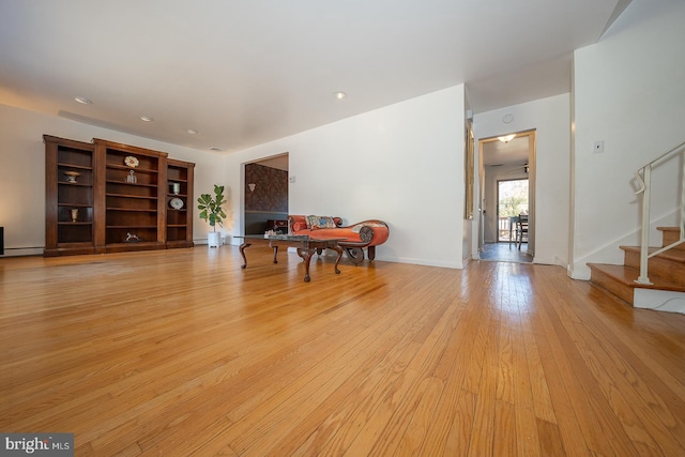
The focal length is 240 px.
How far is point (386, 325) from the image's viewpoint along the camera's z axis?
53.9 inches

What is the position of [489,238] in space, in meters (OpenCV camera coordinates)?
(5.06, 0.33, 8.32)

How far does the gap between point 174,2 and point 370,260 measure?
3485mm

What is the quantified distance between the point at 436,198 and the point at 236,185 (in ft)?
17.1

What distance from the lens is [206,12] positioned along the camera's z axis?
6.94 ft

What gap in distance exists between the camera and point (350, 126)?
4277 mm

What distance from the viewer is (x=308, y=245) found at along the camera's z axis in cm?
255

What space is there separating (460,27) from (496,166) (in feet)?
23.4

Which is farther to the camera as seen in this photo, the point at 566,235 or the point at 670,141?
the point at 566,235

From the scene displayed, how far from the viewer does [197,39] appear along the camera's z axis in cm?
244

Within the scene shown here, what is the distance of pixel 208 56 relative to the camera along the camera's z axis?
270cm

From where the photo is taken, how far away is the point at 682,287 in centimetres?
160

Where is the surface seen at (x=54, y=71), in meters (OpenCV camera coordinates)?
(-3.56, -1.94, 2.99)

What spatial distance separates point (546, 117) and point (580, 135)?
1276 mm

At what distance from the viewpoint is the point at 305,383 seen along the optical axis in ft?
2.81

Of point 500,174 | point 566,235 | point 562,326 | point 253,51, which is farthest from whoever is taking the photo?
point 500,174

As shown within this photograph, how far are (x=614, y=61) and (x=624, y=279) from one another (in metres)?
2.29

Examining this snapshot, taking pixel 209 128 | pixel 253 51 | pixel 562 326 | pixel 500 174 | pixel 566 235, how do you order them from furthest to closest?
pixel 500 174 → pixel 209 128 → pixel 566 235 → pixel 253 51 → pixel 562 326

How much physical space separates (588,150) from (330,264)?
10.7 ft

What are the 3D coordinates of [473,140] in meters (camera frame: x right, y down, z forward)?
(2.19, -1.47, 4.05)

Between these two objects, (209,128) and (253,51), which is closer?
(253,51)

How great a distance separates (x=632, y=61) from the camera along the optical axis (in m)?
2.42

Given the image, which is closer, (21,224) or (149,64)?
(149,64)
